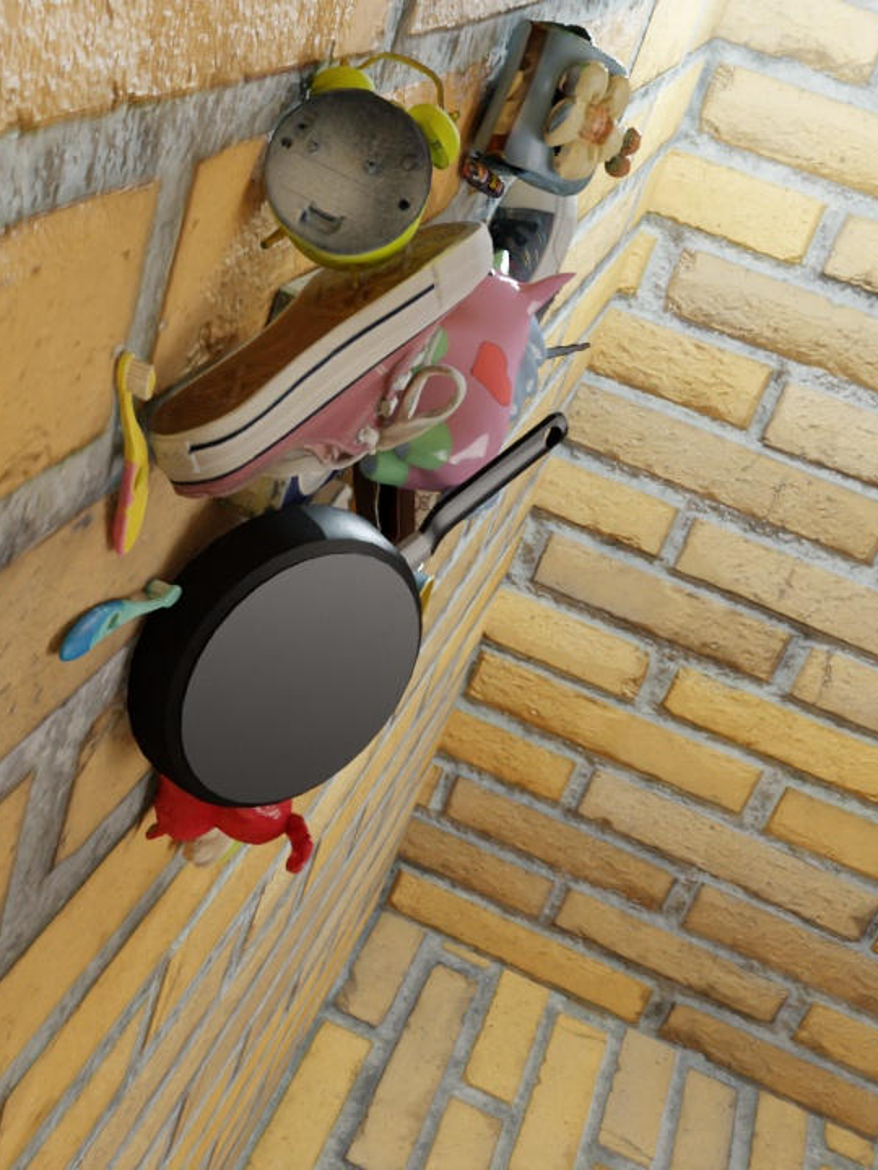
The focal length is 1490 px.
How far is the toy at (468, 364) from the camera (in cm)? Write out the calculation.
Edge pixels: (564, 273), (391, 487)
Actual span across the line of sight ≈ 19.7 cm
Span in the image = √((564 − 391)² + (487 − 273)²) = 275 px
Distance from the camera = focal length × actual span / span in the image = 1490 × 19.7 / 275 = 106.7 cm
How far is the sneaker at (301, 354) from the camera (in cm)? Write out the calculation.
Edge pixels: (177, 494), (492, 246)
Actual span across the line of sight ≈ 20.9 cm
Span in the image = √((492 − 177)² + (494 − 246)²) = 401 px
Distance from the camera = focal length × actual span / span in the image = 1490 × 20.9 / 401 = 77.7 cm
